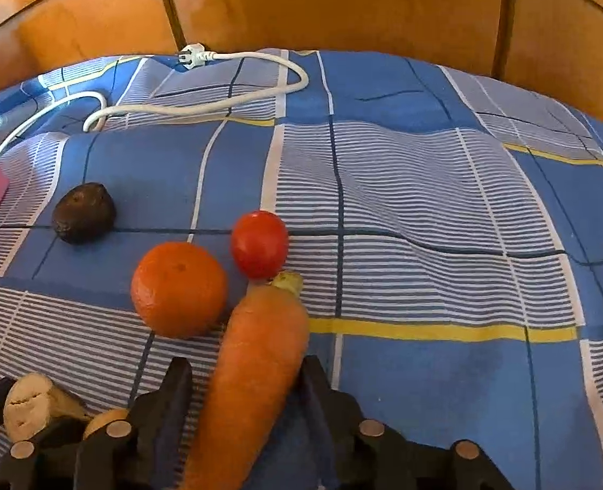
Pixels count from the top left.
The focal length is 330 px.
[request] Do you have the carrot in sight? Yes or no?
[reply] yes
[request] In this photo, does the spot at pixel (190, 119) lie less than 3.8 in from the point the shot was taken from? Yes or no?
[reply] no
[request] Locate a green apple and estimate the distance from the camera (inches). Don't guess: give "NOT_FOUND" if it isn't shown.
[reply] NOT_FOUND
